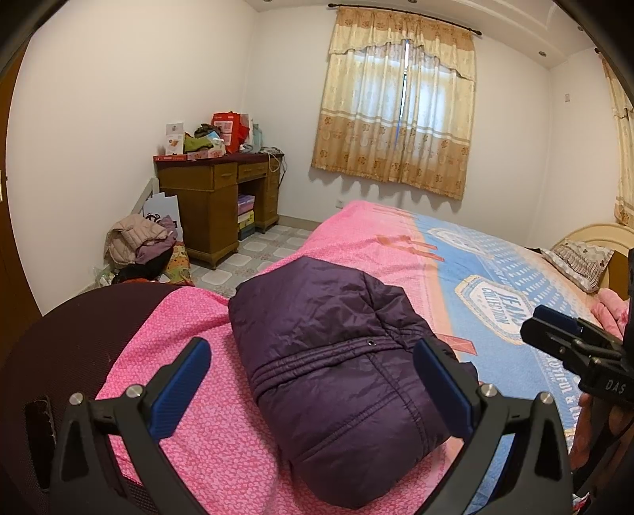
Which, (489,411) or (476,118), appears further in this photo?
(476,118)

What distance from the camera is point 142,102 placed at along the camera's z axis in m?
1.04

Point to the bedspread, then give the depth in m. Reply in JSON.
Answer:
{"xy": [198, 444], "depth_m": 0.197}

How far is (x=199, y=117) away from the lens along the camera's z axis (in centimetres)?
160.8

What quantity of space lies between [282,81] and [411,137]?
4.487 feet

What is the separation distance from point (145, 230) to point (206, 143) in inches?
28.73

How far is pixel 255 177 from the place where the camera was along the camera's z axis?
188.9 centimetres

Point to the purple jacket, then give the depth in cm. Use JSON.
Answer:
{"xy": [341, 369], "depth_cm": 21.1}

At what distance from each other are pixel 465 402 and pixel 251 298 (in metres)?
0.28

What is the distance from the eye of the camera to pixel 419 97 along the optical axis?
159.1 cm

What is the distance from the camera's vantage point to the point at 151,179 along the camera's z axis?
1.39 metres

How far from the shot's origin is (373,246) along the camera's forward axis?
768 mm

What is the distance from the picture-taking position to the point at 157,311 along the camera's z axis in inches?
14.47

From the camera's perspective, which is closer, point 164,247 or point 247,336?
point 247,336

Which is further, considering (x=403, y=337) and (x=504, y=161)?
(x=504, y=161)

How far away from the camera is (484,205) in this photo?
1.80 m

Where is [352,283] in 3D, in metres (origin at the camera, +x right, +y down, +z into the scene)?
(0.050, 0.017, 0.279)

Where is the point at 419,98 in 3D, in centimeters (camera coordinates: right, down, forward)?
(97.4, -151.1, 159.3)

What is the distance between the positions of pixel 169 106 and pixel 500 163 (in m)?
2.84
